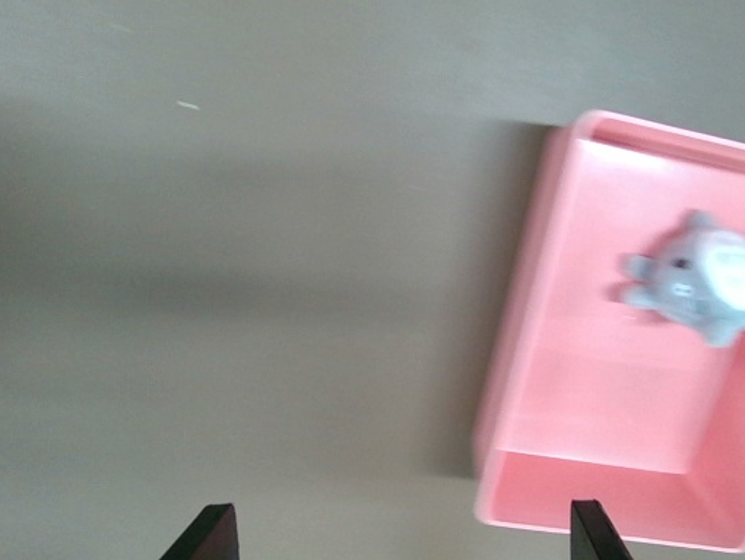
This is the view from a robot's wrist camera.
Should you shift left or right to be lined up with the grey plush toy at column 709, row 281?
right
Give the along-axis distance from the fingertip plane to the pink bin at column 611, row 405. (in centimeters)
about 37 cm
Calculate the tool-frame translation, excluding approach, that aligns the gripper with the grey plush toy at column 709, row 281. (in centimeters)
22 cm right, then 5 cm up
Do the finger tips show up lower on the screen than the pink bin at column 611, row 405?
yes
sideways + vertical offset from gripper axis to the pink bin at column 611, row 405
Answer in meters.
0.18 m right, then 0.08 m down
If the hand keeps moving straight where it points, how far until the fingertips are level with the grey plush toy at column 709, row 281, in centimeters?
about 27 cm
